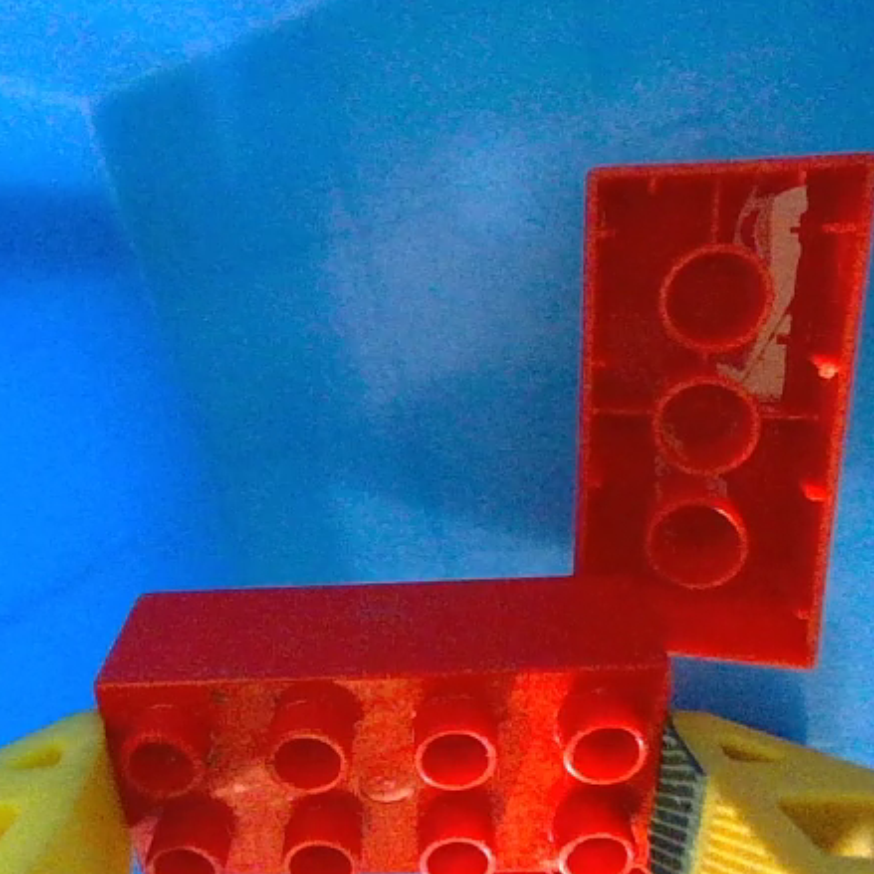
wondering how long the red lego located at (725, 267) is 0.063 m
From this photo, how wide is the red lego located at (725, 267)? 0.031 m
Find the distance between the red lego located at (725, 267) and the camera. 0.093 m
